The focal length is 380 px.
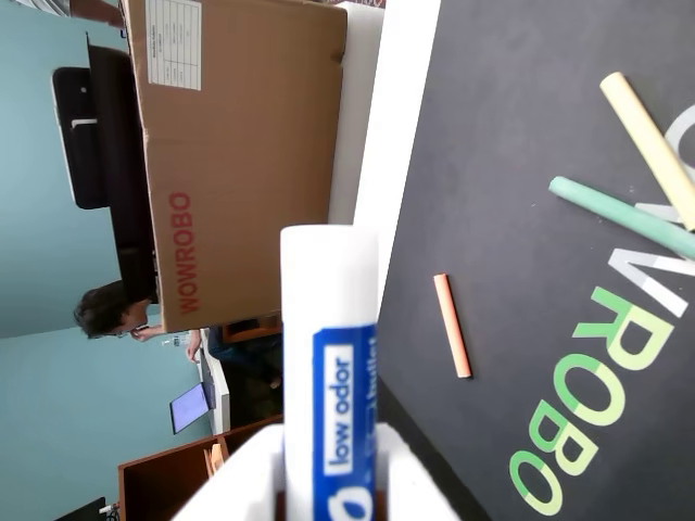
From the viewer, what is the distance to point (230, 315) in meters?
0.543

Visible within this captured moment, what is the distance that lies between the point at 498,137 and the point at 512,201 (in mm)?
43

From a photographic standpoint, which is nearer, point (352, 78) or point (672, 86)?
point (672, 86)

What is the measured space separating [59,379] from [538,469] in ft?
10.287

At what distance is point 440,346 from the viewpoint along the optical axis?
323mm

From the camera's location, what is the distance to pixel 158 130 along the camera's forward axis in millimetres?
400

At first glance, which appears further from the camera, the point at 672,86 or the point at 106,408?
the point at 106,408

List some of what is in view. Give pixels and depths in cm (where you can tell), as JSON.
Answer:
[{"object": "person", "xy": [114, 310]}, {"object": "cardboard box", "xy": [240, 142], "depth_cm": 44.1}, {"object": "blue marker", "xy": [328, 359]}]

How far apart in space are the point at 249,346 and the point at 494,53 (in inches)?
72.49

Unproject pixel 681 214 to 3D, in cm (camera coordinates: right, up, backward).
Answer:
(14.6, 2.2, -16.2)

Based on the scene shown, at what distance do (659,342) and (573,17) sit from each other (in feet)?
0.566

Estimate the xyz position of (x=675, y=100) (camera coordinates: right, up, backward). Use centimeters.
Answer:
(14.7, 7.3, -16.4)

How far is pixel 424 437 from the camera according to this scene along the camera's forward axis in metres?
0.358

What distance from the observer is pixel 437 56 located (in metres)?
0.288

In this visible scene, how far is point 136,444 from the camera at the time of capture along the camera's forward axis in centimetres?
229.7

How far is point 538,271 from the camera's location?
9.24 inches

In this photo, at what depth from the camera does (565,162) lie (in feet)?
0.697

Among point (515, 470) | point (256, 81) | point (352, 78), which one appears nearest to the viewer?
point (515, 470)
